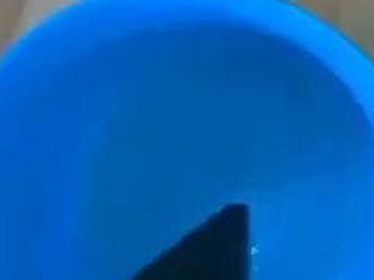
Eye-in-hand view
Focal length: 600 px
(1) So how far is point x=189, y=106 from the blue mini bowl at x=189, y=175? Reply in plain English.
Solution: The distance is about 0.8 inches.
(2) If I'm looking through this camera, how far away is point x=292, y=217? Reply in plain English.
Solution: I'd say 6.5 inches.
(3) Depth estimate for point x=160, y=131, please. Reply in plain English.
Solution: Roughly 6.3 inches.
